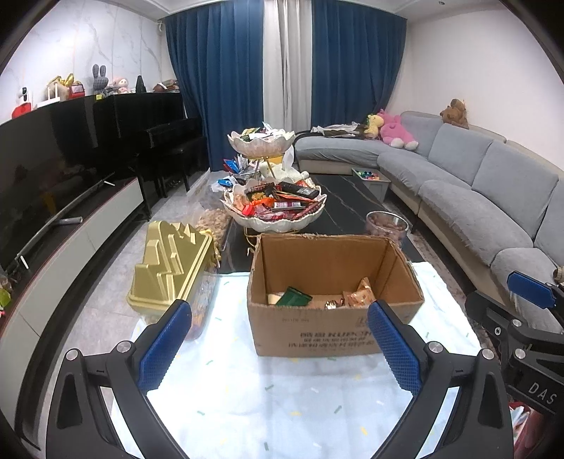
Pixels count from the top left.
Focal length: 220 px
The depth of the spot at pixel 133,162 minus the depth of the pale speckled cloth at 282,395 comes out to 1073 millimetres.
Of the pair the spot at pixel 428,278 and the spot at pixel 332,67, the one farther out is the spot at pixel 332,67.
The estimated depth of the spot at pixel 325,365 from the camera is 309 millimetres.
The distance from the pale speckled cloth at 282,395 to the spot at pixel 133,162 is 1782 millimetres.
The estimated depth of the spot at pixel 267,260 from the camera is 383 millimetres.
